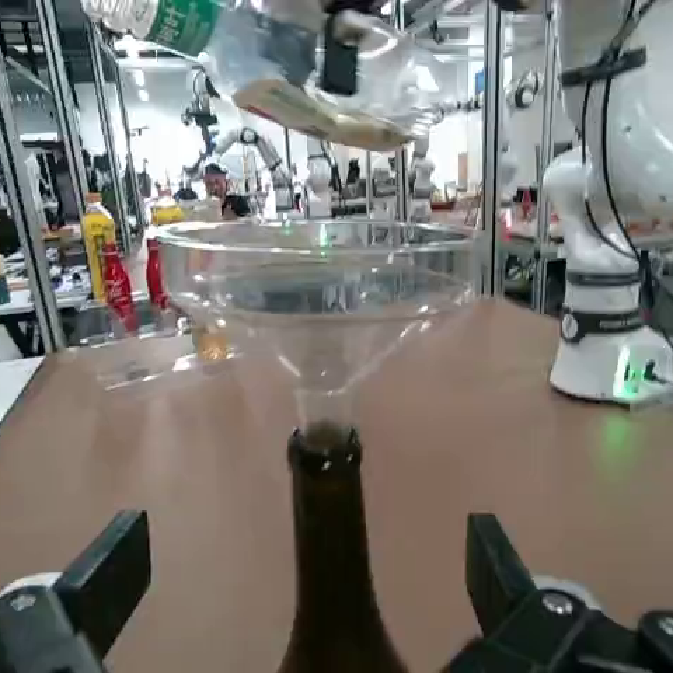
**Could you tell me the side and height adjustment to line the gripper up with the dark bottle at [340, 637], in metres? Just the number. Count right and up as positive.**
[0.007, -0.084]

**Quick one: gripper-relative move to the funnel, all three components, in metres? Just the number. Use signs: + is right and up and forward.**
[0.004, 0.064, 0.020]

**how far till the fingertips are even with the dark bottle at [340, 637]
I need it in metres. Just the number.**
0.066

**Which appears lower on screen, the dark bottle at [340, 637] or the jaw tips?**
the dark bottle at [340, 637]

